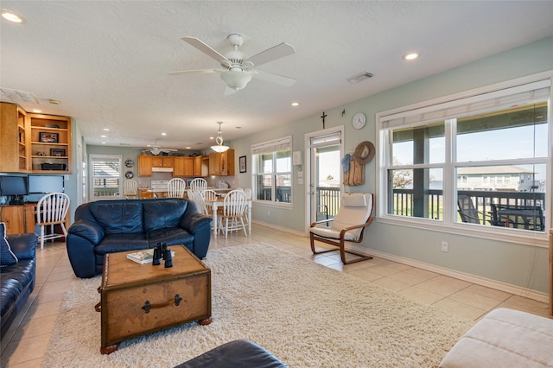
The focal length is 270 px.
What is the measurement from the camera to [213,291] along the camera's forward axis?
9.02ft

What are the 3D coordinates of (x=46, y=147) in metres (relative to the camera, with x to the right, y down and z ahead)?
(-4.74, -0.76, 5.53)

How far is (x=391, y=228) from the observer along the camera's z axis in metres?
3.93

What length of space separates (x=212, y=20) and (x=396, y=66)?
2.13 metres

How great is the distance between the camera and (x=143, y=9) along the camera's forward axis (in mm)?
2049

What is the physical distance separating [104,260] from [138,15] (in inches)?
81.5

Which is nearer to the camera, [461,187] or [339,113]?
[461,187]

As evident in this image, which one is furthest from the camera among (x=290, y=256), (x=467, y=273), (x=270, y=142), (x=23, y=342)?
(x=270, y=142)

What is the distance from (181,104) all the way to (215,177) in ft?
18.3

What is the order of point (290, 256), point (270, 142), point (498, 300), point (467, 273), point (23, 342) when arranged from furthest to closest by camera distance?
point (270, 142) → point (290, 256) → point (467, 273) → point (498, 300) → point (23, 342)

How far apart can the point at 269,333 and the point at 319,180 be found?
3801 mm

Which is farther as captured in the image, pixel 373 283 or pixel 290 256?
pixel 290 256

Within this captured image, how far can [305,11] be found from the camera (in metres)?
2.10

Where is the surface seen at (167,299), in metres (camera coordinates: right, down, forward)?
(-0.80, 0.85, 1.98)

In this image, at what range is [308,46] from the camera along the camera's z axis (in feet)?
8.69

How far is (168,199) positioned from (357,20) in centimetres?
351

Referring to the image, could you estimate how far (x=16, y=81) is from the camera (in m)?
3.49

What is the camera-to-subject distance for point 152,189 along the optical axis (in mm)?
9852

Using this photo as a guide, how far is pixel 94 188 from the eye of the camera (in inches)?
385

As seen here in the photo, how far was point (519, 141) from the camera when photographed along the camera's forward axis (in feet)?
9.42

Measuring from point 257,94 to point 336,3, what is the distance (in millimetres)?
2264

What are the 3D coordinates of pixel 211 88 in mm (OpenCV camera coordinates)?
(-931, -1362, 3834)
